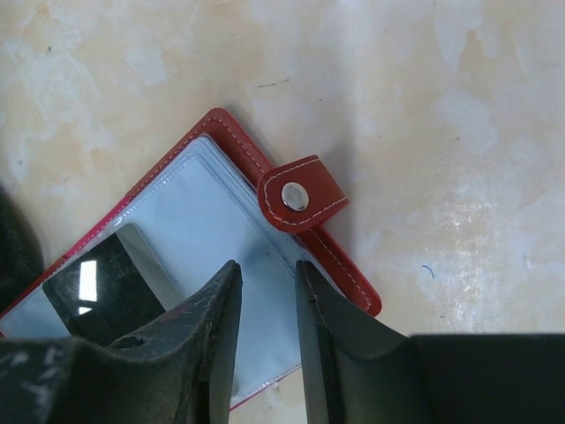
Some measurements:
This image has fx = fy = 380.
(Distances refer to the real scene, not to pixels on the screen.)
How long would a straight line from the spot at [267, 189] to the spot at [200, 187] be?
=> Around 41 millimeters.
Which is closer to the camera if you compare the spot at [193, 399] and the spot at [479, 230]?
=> The spot at [193, 399].
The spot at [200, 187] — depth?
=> Around 152 millimeters.
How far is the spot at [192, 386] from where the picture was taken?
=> Around 61 millimeters.
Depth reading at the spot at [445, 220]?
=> Around 144 millimeters.
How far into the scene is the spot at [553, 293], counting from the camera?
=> Around 139 millimeters.
